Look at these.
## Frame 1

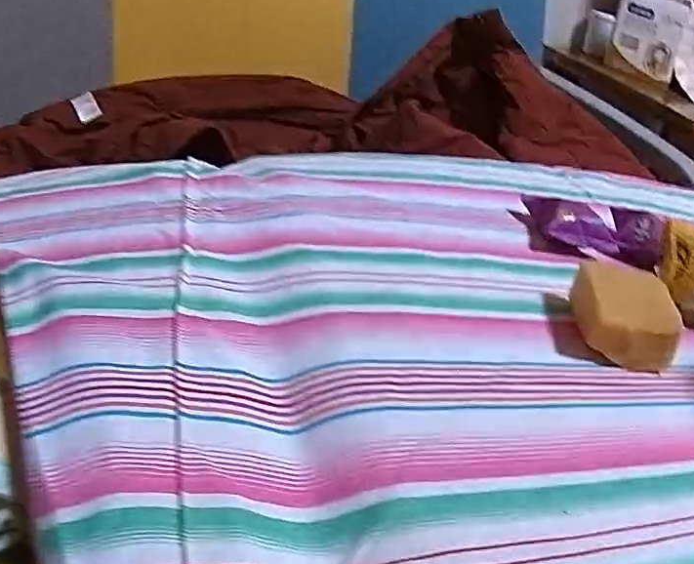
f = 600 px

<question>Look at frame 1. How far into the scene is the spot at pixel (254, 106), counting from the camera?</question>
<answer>907 mm.</answer>
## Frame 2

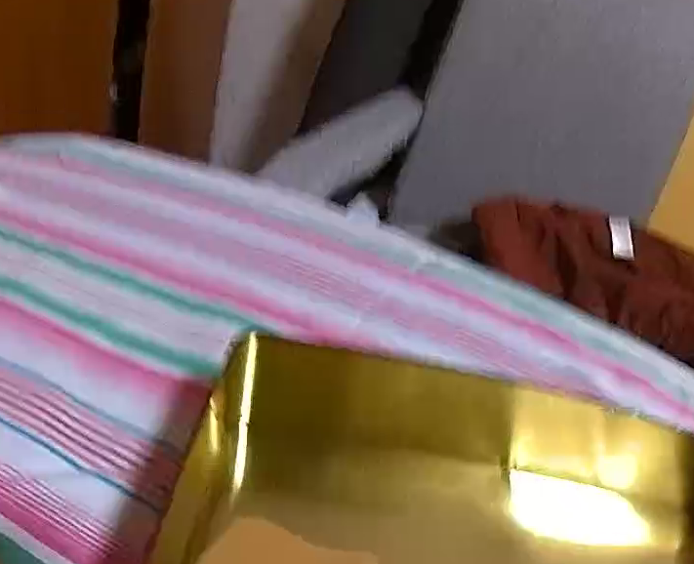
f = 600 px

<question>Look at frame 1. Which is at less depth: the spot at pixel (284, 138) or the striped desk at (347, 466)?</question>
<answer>The striped desk at (347, 466).</answer>
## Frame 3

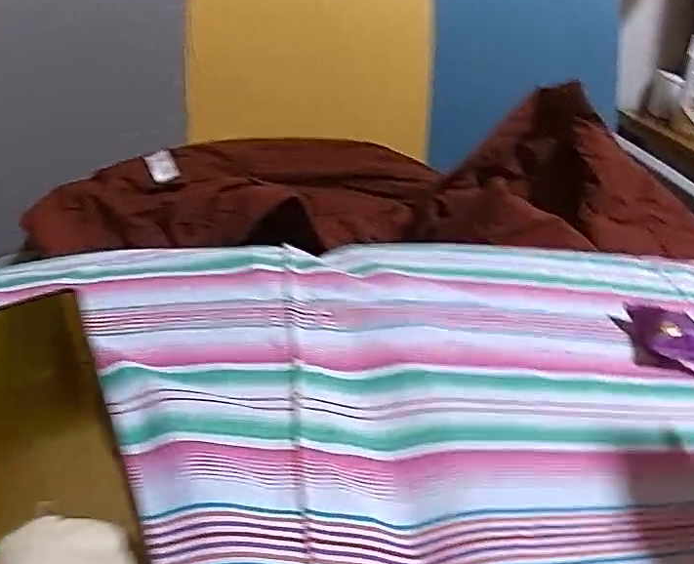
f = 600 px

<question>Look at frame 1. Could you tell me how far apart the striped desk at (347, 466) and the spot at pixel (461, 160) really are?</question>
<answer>380 mm.</answer>
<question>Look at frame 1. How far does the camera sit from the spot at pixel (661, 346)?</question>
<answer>294 mm.</answer>
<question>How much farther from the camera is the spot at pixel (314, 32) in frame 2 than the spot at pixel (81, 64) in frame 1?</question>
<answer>353 mm.</answer>
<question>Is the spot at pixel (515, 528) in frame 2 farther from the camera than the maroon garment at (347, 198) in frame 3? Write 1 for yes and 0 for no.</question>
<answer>0</answer>
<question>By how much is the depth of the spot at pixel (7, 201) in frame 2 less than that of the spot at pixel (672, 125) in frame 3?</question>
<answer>810 mm.</answer>
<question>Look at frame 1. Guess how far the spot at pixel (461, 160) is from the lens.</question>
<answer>538 mm.</answer>
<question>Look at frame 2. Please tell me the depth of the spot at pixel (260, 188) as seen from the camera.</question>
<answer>491 mm.</answer>
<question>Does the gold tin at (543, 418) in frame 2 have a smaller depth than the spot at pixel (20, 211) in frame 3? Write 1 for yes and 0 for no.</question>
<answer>1</answer>
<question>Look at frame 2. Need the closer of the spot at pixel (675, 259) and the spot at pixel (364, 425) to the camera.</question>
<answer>The spot at pixel (364, 425).</answer>
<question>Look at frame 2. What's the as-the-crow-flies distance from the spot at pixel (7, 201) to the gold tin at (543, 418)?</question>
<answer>415 mm.</answer>
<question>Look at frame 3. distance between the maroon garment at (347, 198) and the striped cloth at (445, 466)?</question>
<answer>674 mm.</answer>
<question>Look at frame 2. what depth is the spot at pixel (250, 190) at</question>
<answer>484 mm.</answer>
